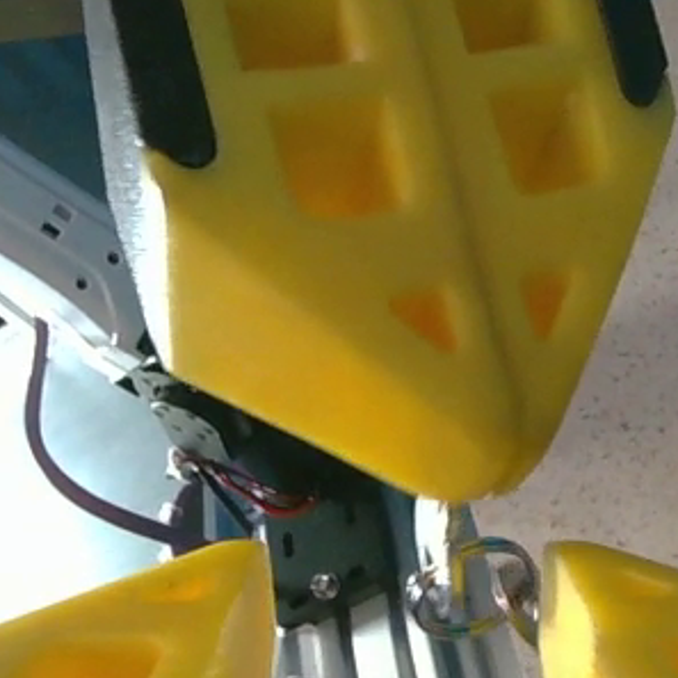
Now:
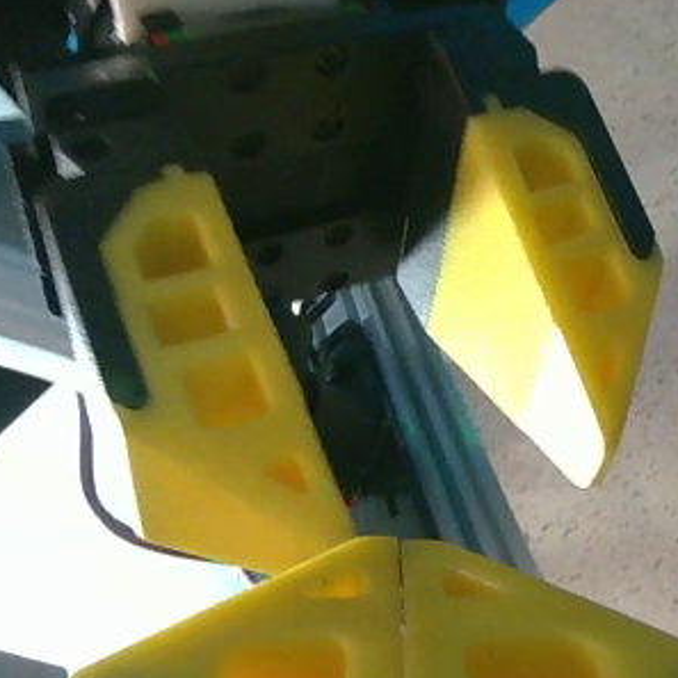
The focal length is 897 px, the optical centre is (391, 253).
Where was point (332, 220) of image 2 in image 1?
moved
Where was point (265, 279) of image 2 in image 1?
moved
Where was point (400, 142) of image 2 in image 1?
moved
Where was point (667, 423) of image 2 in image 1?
[663, 475]
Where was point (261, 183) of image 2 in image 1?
moved
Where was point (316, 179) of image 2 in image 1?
moved
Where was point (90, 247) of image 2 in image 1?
moved
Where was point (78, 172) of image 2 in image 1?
moved
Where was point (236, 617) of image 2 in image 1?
on the gripper
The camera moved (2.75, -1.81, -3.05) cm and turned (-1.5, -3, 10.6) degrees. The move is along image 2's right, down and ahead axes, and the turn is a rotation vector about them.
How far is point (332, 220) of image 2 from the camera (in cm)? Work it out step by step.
In image 1: it moved, so can't triangulate
Estimated depth ≈ 18.9 cm
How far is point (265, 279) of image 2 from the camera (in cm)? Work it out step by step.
In image 1: it moved, so can't triangulate
Estimated depth ≈ 19.1 cm
